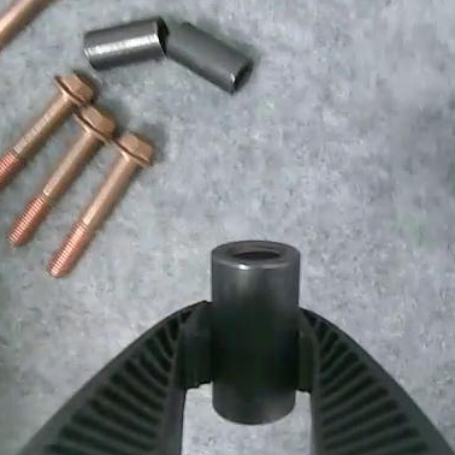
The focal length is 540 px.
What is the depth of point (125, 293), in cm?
24.6
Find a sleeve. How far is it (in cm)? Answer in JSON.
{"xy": [253, 306], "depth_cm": 11.4}
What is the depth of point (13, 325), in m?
0.252
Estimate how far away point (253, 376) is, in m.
0.119
